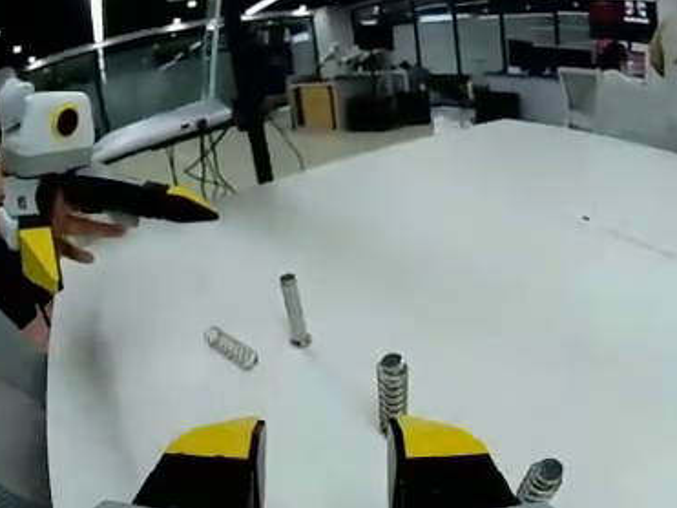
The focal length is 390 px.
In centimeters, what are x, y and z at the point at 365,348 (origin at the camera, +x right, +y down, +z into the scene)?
(2.0, 6.8, 27.6)

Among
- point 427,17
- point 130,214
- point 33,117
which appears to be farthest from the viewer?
point 427,17

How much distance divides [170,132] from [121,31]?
5.673 m

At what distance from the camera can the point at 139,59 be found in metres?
4.557

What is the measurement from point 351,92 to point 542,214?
200.47 inches

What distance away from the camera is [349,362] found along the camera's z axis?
0.868ft

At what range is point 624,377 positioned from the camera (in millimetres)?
201

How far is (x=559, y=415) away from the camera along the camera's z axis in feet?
0.629

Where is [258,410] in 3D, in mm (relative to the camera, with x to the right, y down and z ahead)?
(-51, 101, 231)

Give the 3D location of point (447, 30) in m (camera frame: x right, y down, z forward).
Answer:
(1.649, -3.254, 4.833)

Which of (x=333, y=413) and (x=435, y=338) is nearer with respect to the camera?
(x=333, y=413)

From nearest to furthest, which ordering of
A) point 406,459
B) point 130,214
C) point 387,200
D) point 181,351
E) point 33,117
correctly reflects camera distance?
point 406,459
point 33,117
point 130,214
point 181,351
point 387,200

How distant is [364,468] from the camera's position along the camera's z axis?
185mm

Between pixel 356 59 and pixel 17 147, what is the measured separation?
5.712 meters

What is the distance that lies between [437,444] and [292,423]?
0.515 ft

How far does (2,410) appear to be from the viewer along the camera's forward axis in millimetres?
194

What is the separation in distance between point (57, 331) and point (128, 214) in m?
0.194

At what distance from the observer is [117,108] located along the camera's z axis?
4643 mm

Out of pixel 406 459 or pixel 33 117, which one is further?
pixel 33 117

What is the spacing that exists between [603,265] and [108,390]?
463 millimetres

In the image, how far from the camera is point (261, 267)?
411 millimetres

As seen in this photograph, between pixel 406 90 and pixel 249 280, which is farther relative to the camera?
pixel 406 90

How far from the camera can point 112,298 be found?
382mm
